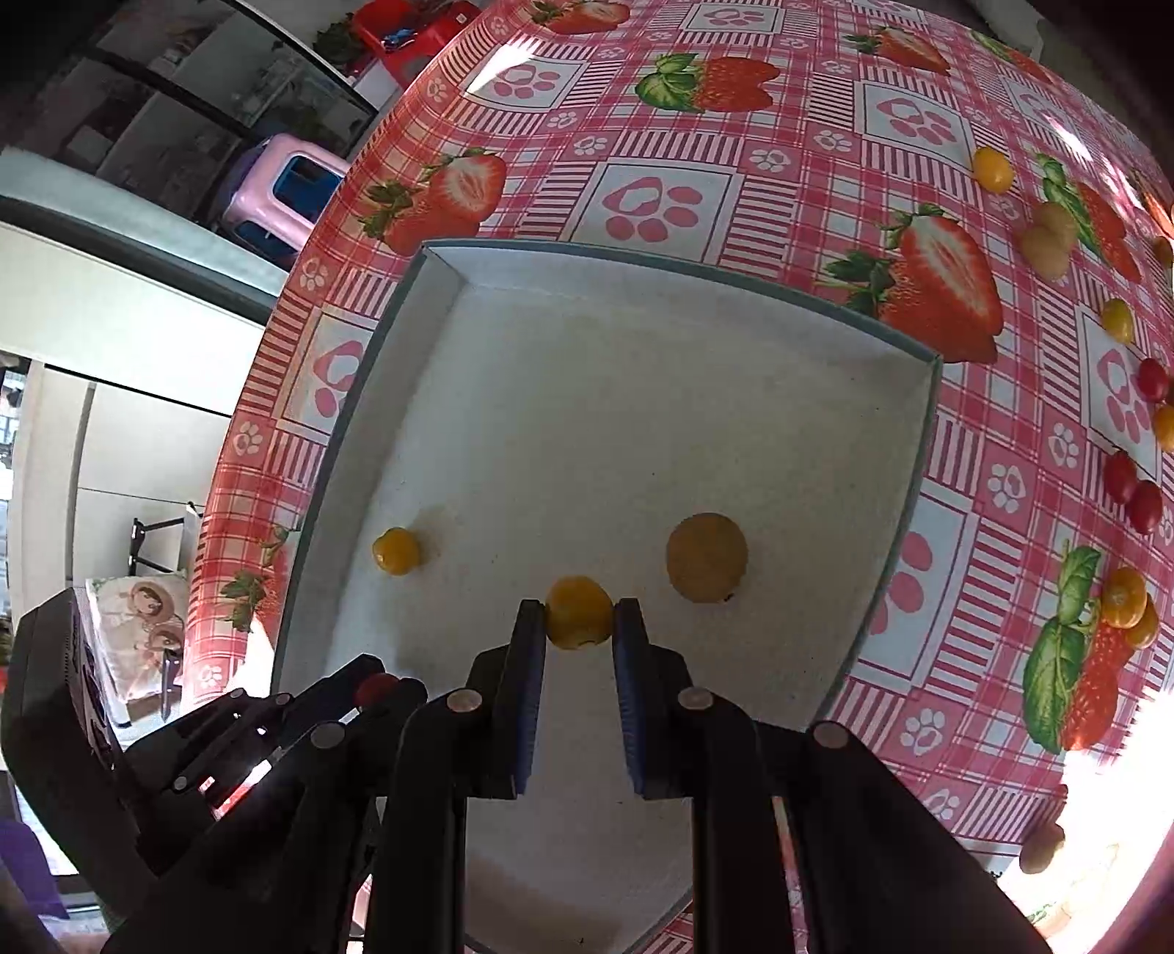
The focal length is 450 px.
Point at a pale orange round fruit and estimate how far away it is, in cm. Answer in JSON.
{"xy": [706, 557], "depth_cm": 12.5}
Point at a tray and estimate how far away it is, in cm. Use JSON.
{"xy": [624, 366], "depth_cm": 16.5}
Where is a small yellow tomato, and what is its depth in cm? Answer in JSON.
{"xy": [396, 551], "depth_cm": 17.6}
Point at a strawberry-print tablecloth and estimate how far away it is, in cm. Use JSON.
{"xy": [734, 183], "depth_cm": 16.0}
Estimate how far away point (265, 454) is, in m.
0.20
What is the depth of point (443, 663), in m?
0.18
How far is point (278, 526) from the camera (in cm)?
21.4
